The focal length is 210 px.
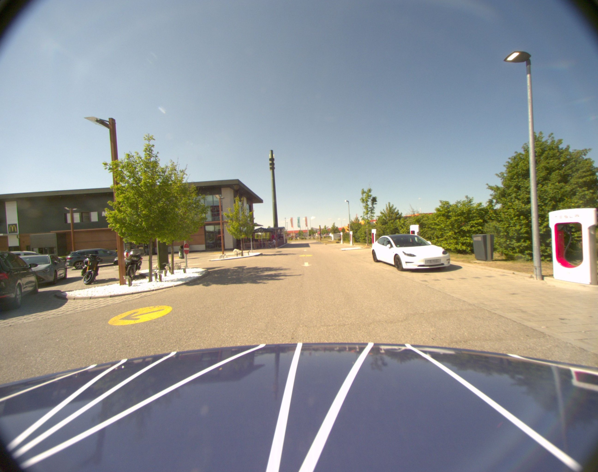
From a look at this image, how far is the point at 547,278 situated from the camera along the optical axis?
19.5 feet

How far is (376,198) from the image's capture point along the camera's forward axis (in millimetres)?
21989

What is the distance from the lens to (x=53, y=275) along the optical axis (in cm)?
926

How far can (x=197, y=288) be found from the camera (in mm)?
7146

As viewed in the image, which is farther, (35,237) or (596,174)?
(35,237)

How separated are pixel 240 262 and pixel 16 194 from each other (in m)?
36.4

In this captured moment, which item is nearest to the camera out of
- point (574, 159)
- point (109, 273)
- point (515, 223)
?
point (515, 223)

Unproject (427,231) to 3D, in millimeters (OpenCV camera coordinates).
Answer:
(8535, -440, 14050)

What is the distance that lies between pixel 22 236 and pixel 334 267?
4516cm

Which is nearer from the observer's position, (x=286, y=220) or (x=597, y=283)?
(x=597, y=283)

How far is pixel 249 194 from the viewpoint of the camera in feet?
112

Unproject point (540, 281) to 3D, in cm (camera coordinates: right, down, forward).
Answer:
(644, 117, 562)

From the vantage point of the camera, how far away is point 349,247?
24033 mm

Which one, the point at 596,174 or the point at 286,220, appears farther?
the point at 286,220

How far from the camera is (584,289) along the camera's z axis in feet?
15.3

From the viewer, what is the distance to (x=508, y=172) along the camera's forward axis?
10494 millimetres

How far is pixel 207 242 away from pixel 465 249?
2843 centimetres

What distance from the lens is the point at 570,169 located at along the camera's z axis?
9.39 metres

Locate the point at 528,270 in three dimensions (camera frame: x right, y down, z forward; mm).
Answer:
(7546, 1058, 6950)

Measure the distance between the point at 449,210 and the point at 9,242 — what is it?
53.0 m

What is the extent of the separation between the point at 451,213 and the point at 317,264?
840 cm

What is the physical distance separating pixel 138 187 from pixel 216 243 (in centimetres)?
2396

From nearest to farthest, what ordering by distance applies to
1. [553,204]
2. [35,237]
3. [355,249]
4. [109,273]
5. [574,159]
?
[553,204] → [574,159] → [109,273] → [355,249] → [35,237]
